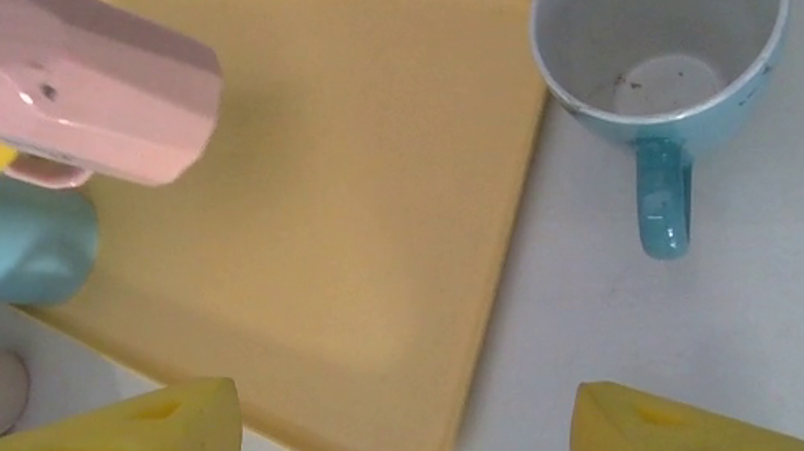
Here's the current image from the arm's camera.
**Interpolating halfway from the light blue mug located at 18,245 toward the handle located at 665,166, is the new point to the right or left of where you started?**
right

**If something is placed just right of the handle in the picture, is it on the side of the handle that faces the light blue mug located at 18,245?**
no

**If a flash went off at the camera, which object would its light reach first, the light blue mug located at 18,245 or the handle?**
the handle

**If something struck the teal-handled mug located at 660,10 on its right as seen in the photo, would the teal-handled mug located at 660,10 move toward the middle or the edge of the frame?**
the middle

